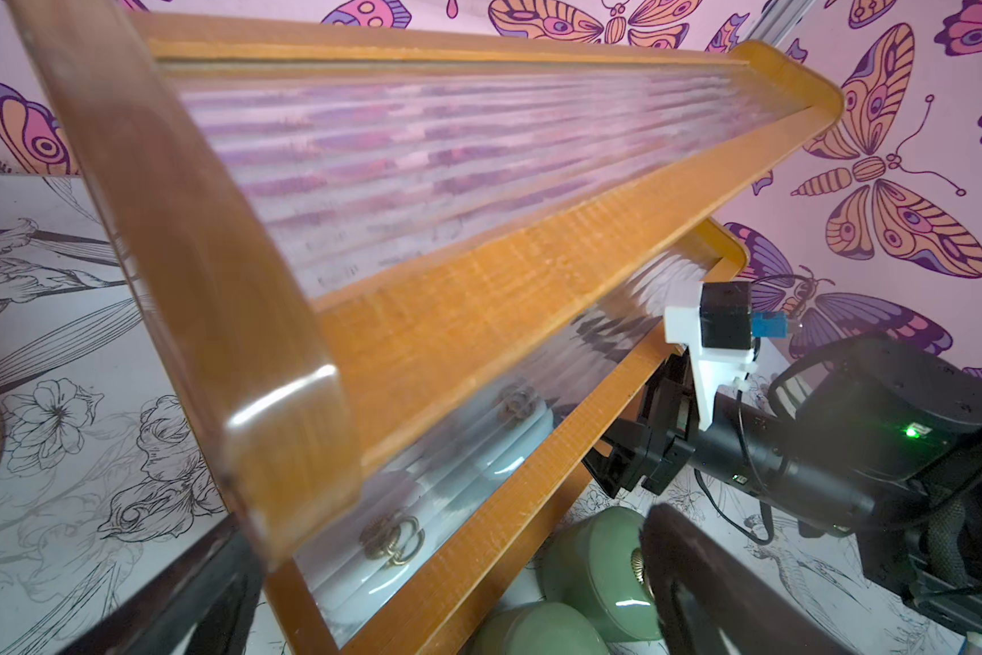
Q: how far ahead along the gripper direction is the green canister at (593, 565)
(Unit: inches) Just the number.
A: 3.9
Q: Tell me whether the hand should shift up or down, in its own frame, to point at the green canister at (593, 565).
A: down
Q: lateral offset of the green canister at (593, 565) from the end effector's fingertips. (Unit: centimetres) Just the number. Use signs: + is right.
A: 9.3
